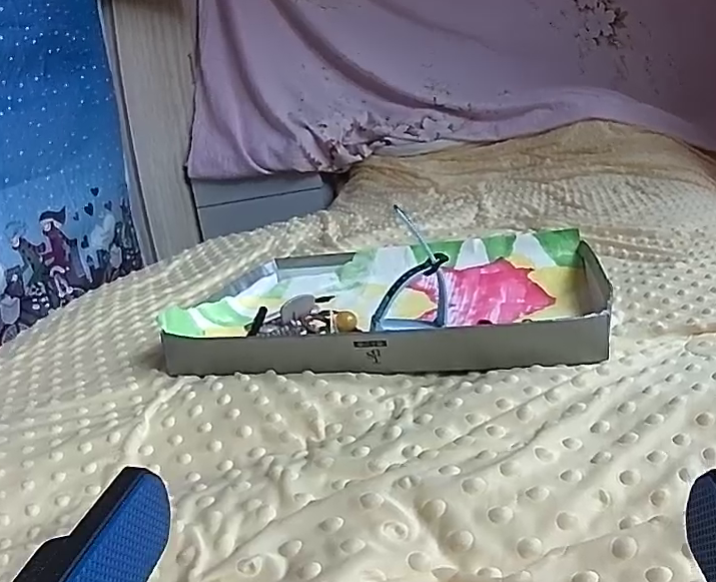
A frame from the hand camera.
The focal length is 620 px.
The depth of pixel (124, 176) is 145 cm.
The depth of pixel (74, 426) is 41 cm.
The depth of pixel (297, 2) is 183 cm.
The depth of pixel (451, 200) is 109 cm.
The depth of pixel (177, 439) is 39 cm.
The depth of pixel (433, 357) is 42 cm.
